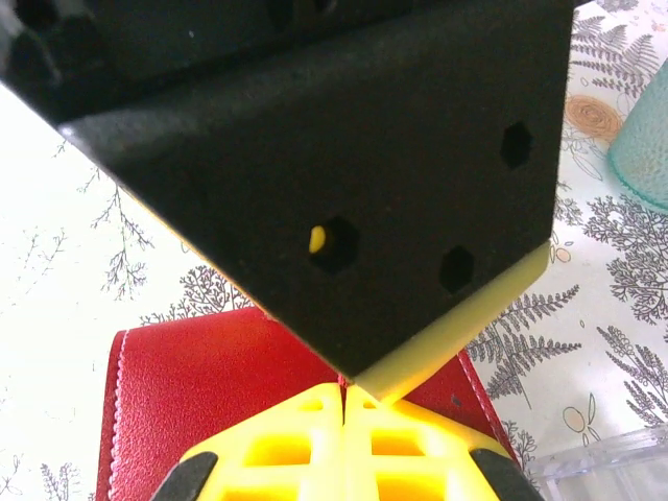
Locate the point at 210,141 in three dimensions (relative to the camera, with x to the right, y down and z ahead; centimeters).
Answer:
(-1.1, -0.9, 3.4)

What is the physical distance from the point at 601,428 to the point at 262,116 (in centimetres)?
16.8

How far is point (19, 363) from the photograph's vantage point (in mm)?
132

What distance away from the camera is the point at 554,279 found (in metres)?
0.179

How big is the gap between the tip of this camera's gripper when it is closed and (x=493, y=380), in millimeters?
81

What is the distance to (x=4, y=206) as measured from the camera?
0.162 m

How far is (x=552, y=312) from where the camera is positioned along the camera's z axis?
0.169 meters

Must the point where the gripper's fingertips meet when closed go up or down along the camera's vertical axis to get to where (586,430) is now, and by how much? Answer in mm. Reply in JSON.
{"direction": "down", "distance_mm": 29}

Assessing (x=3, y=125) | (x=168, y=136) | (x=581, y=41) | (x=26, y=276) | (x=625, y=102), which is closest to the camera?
(x=168, y=136)

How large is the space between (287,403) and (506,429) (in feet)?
0.319

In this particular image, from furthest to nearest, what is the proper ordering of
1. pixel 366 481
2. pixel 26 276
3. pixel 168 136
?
pixel 26 276
pixel 366 481
pixel 168 136

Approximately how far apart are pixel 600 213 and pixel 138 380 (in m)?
0.216

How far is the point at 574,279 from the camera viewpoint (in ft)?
0.589

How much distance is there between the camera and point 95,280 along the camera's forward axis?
0.494ft

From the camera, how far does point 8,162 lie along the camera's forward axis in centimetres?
17.3

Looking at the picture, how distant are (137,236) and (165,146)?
5.74 inches

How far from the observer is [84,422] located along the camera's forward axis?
0.411 ft

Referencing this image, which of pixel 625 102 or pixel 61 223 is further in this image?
pixel 625 102

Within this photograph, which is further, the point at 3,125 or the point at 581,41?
the point at 581,41

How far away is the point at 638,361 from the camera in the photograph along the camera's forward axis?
0.532 ft

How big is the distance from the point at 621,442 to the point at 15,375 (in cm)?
20.7

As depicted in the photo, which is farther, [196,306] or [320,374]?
[196,306]

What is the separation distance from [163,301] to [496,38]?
13.9 cm

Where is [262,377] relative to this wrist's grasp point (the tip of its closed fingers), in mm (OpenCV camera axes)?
(-19, -6, 2)

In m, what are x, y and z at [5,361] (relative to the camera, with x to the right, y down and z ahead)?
(-0.108, 0.036, 0.131)

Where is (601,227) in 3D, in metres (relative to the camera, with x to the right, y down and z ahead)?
(0.131, -0.011, 0.199)

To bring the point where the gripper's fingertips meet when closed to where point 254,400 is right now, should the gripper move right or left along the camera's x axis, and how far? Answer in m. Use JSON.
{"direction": "left", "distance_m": 0.020}
